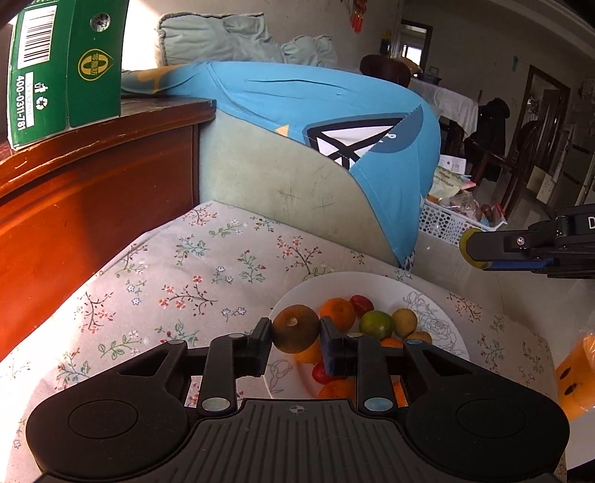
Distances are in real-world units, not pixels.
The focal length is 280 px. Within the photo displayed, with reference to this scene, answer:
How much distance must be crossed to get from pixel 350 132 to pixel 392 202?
9.4cm

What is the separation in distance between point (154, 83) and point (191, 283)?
355mm

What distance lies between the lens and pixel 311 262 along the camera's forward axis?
0.330 meters

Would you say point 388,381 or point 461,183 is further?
point 461,183

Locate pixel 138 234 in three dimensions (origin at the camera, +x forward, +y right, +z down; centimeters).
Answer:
(31.9, -20.9, -2.9)

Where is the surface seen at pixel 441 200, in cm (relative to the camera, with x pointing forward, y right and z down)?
(104.2, 60.3, -23.5)

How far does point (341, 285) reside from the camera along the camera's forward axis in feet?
0.962

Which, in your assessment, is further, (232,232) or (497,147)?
(497,147)

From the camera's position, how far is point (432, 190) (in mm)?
1044

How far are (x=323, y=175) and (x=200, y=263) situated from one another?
0.586 feet

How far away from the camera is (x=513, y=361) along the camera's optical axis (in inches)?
9.56

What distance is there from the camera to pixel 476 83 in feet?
9.995

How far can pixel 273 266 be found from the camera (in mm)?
318

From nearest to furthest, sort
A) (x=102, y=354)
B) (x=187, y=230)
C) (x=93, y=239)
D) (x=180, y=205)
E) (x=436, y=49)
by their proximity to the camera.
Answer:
1. (x=102, y=354)
2. (x=93, y=239)
3. (x=187, y=230)
4. (x=180, y=205)
5. (x=436, y=49)

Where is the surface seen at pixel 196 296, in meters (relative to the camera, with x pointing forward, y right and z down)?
(0.269, -0.104, 0.041)

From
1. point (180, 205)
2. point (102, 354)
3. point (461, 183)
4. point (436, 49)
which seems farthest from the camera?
point (436, 49)

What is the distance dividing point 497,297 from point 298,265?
3.204 ft

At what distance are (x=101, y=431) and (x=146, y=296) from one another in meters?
0.244

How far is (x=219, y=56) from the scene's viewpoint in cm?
50.1

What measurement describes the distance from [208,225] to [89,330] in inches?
8.23

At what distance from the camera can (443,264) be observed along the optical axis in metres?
1.056

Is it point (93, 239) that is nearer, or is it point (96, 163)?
point (96, 163)

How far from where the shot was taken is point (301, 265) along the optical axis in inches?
12.79
